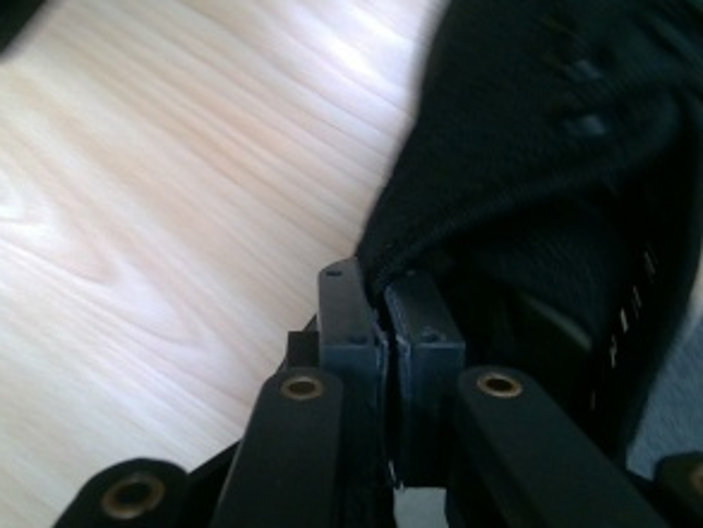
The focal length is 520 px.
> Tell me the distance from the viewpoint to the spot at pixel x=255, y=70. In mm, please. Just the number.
197
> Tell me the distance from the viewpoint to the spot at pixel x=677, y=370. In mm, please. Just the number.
903
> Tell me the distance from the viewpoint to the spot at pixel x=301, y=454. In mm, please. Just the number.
59
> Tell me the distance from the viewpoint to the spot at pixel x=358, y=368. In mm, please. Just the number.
81
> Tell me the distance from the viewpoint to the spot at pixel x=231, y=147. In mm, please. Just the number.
194
